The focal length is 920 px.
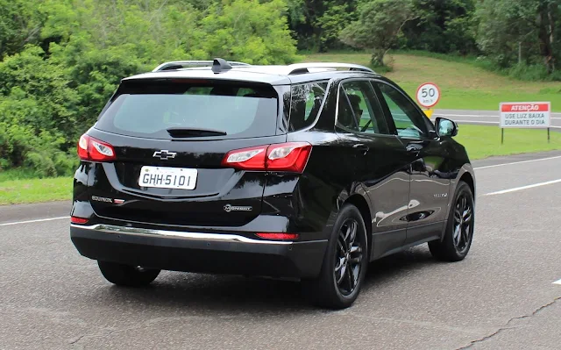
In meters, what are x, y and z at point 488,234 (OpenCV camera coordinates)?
(2.34, 0.67, 10.34)

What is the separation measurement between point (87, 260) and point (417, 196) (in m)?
2.96

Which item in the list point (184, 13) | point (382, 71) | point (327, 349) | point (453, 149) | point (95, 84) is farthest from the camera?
point (382, 71)

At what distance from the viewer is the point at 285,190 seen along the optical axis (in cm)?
583

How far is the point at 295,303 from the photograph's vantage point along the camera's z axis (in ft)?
21.7

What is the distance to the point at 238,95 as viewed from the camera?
20.2 ft

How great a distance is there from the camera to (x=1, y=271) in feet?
25.0

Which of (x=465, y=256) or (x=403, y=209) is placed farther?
(x=465, y=256)

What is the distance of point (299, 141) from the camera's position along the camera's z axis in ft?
19.5

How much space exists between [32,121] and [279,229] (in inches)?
685

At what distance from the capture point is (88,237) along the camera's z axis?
624 cm

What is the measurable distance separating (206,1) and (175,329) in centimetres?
3133

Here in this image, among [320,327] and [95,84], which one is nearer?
[320,327]

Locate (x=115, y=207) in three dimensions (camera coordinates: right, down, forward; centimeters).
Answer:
(-110, 22, 616)

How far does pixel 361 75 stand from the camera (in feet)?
23.8

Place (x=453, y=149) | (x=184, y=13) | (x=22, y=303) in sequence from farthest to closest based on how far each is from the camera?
(x=184, y=13) → (x=453, y=149) → (x=22, y=303)

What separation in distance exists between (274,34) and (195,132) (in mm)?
27693

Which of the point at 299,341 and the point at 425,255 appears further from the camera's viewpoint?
the point at 425,255

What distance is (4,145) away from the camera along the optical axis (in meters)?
21.0

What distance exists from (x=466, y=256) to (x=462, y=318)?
107 inches

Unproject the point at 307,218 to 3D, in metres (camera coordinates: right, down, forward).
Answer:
(0.17, 0.28, 5.92)

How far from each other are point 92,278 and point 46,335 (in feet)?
5.97

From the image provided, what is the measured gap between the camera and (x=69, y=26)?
2584cm
